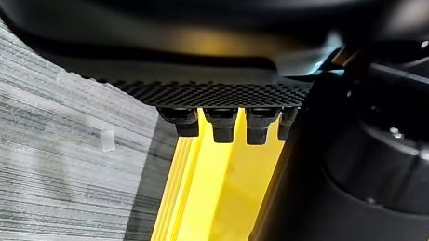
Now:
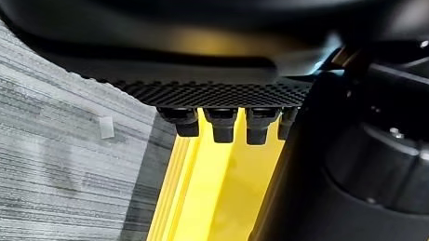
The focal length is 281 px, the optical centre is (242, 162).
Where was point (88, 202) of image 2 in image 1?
[91, 213]
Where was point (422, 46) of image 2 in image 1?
on the gripper
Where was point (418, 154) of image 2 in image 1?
on the gripper
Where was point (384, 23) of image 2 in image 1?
on the gripper
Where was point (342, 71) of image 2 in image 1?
on the gripper
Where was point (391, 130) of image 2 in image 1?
on the gripper
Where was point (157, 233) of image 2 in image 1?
out of view
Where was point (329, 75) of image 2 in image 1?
on the gripper
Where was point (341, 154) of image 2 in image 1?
on the gripper
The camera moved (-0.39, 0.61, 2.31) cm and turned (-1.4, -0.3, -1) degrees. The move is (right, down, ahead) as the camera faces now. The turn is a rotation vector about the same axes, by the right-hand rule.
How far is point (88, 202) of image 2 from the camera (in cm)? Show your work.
Match in image 1: (91, 213)
Lens distortion: small
Corrected for the turn = (91, 213) rotated by (1.4, 0.3, 1) degrees = (93, 203)
Disparity in x = 93 - 88 = 5 px, too small to triangulate
Depth ≈ 54.9 cm
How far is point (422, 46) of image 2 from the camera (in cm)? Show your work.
Match in image 1: it moves with the camera, so can't triangulate
Depth ≈ 5.5 cm
